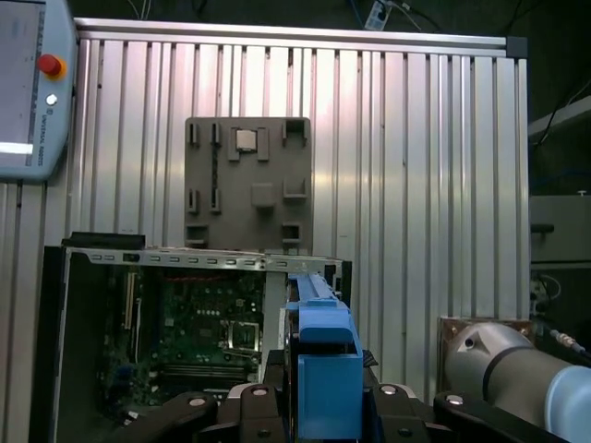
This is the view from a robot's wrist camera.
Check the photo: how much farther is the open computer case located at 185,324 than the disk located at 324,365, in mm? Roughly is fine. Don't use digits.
four hundred fifty-eight millimetres

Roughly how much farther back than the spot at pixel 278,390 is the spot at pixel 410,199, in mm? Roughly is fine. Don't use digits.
five hundred three millimetres

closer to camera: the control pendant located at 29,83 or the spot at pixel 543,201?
the control pendant located at 29,83

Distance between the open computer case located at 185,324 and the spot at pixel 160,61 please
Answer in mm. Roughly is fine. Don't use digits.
four hundred forty millimetres

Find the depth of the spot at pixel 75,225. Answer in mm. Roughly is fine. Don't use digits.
five hundred ninety-eight millimetres

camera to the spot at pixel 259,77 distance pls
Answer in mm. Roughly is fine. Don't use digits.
six hundred twenty-three millimetres

